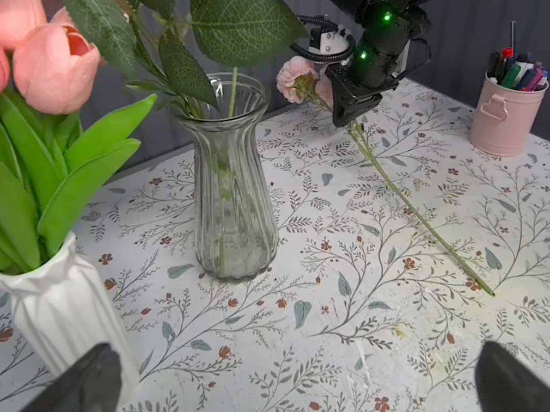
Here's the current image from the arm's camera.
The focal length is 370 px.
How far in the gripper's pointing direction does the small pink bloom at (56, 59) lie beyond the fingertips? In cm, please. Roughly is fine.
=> 11
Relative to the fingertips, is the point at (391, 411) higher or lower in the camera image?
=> Lower
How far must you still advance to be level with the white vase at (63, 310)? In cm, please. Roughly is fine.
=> 12
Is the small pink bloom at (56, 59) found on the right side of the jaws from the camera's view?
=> No
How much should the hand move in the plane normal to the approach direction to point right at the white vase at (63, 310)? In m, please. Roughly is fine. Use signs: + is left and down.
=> +0.16, +0.12
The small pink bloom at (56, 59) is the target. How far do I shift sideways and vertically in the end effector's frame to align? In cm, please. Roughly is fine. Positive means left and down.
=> +11, -5
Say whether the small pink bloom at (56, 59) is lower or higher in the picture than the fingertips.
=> Higher
